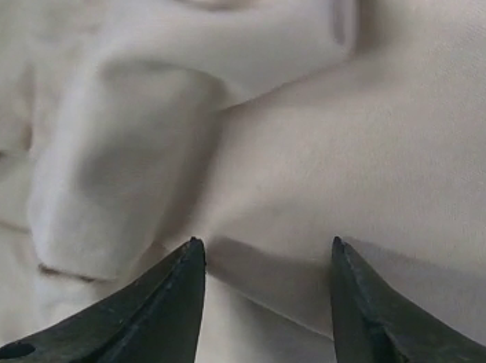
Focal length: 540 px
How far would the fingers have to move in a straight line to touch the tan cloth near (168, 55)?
Looks like 2.3 inches.

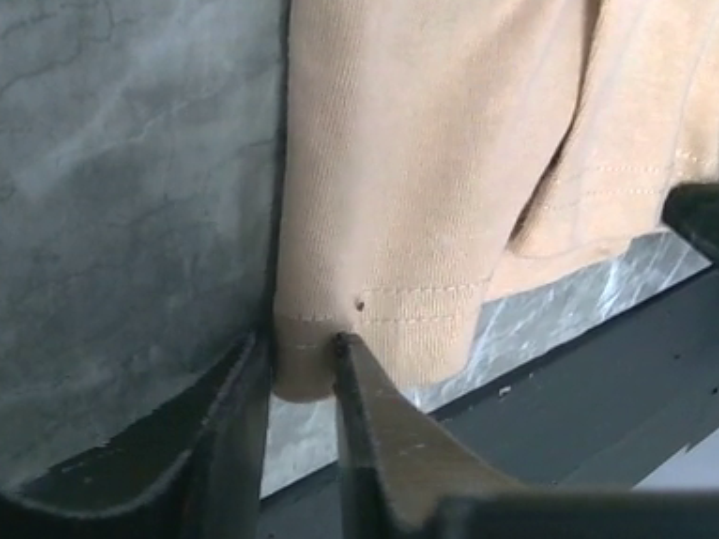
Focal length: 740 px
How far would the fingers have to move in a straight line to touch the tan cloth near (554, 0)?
Looks like 3.5 inches.

